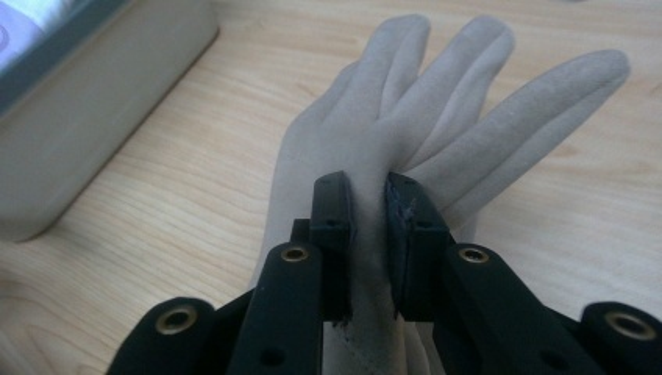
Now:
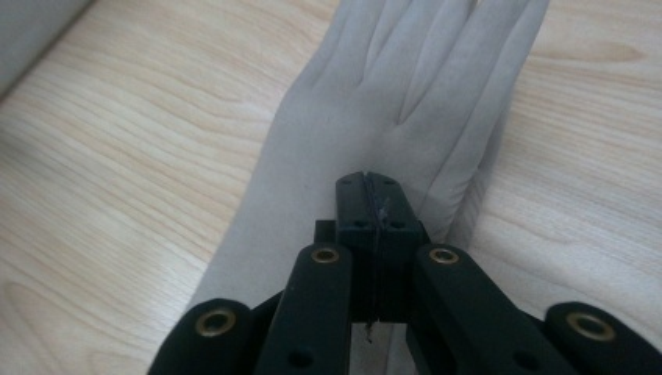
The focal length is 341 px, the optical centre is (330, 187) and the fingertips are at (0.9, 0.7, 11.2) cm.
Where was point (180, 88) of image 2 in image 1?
[219, 190]
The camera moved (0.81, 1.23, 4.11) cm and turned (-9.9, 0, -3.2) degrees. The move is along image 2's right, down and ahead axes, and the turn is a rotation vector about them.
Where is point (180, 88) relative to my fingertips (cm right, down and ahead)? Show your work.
Same point in image 1: (219, 190)
Lens distortion: small
Without the rotation = (219, 190) rotated by (9.9, 0, 3.2) degrees = (219, 124)
Parallax in x = 219 - 180 = 39 px
Pixels from centre = 219 - 330 = -111 px
Depth = (focal length * move right - pixels from centre * move ahead) / parallax = (341 * 0.81 - (-111) * 4.11) / 39 = (276.21 - (-456.21)) / 39 = 732.42 / 39 = 18.8 cm
Right of the camera = (x - centre x) * depth / focal length = (180 - 330) * 18.8 / 341 = -8.3 cm
Down from the camera = (y - centre y) * depth / focal length = (88 - 187) * 18.8 / 341 = -5.5 cm
Offset = (right, down, depth) - fingertips = (-8.3, -5.5, 18.8) - (0.9, 0.7, 11.2) = (-9.2, -6.2, 7.6) cm
Would closing now pinch that exact spot? no
